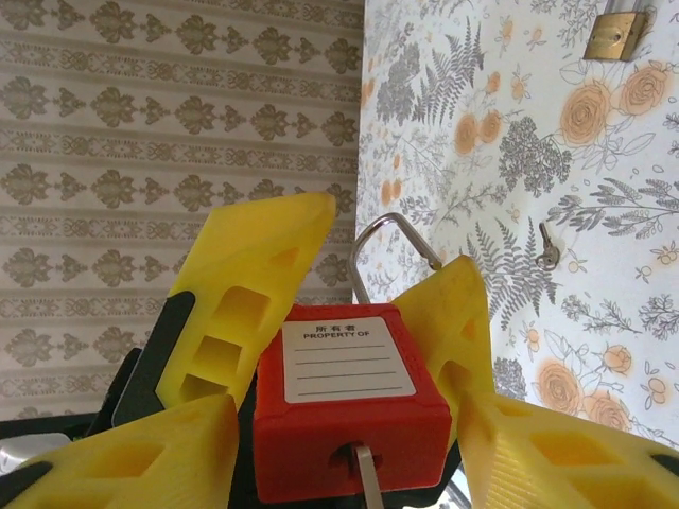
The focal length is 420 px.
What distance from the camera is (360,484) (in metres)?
0.079

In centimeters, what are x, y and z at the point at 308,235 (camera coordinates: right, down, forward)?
(-0.8, -0.4, 9.2)

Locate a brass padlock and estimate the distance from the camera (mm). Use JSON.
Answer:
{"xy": [615, 35], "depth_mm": 244}

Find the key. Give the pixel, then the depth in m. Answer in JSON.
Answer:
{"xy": [368, 480], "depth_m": 0.077}

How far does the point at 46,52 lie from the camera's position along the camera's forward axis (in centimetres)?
68.0

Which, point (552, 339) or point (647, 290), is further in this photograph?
point (552, 339)

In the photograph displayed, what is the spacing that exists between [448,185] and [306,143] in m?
0.429

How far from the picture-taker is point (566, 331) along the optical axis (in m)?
0.292

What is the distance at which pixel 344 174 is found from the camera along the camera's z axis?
83.7 centimetres

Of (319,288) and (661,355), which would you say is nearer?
(661,355)

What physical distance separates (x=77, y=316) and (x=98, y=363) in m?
0.093

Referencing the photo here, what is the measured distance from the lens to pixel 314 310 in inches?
4.32

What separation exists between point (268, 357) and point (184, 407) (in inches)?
0.78

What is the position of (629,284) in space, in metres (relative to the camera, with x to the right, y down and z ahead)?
(0.172, 0.018, 0.246)

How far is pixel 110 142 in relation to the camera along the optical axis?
72.0 centimetres

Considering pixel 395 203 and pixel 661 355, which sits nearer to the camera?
pixel 661 355

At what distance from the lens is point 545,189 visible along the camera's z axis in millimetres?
312

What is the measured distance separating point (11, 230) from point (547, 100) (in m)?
0.813

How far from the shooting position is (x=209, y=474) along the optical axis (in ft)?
0.250
